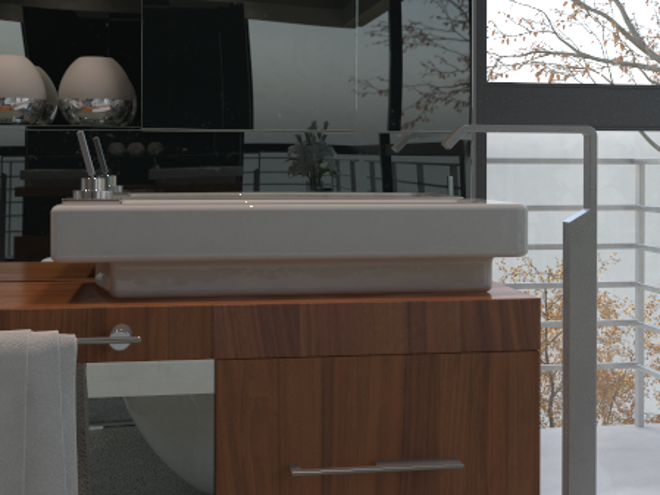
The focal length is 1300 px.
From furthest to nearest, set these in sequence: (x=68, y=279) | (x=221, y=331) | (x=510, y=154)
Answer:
1. (x=510, y=154)
2. (x=68, y=279)
3. (x=221, y=331)

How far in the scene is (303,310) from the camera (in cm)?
201

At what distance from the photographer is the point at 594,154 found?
224 cm

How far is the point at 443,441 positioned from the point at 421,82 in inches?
29.7

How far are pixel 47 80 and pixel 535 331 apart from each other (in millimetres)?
1138

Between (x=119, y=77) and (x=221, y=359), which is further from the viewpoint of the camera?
(x=119, y=77)

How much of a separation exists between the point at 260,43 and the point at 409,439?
2.68 feet

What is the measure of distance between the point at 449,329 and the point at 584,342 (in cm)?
34

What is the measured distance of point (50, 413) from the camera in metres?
1.89

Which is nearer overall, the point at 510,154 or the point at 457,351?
the point at 457,351

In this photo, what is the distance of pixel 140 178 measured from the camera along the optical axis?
2.43 meters

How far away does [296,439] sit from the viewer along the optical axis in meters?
2.03

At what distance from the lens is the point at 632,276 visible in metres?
5.03

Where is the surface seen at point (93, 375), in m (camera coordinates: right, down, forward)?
(-0.35, 0.19, 2.03)

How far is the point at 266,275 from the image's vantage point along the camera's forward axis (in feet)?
6.93

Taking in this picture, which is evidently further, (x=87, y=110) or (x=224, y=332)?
(x=87, y=110)

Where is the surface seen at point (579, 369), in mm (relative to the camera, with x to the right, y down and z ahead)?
(436, 214, 2262)

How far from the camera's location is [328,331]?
6.62ft

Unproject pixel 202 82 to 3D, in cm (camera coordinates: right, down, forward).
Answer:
(-23, -30, 242)

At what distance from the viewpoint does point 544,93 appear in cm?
253

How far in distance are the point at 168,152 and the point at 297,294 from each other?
468 millimetres

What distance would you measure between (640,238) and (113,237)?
265 inches

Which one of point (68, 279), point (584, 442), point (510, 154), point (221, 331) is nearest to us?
point (221, 331)
